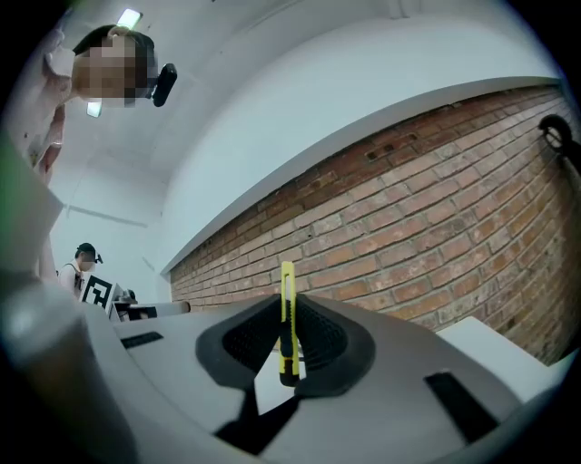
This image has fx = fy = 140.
i need the depth for the point at <176, 167>
Answer in centimeters. Roughly is fine. Answer: 180 centimeters
What is the depth value of the point at <267, 161>, in centimeters? Roughly is fine. Answer: 51 centimeters
From the camera's point of view, how much farther is the point at <348, 179> than the utility knife @ <288, 319>, in centimeters? Roughly is fine. Answer: 37 centimeters
i need the depth for the point at <295, 213>
Answer in centimeters. Roughly is fine. Answer: 57 centimeters
Which has more distance from the camera: the point at <381, 230> or the point at <328, 314>? Answer: The point at <381, 230>
Estimate the camera's range to the point at <176, 219>. Answer in centimeters. Roughly is fine. Answer: 108 centimeters
Tell me how far it is between the point at <348, 179> and the utility knife @ <288, 319>. Answer in centimeters. Roughly is fine. Answer: 50 centimeters
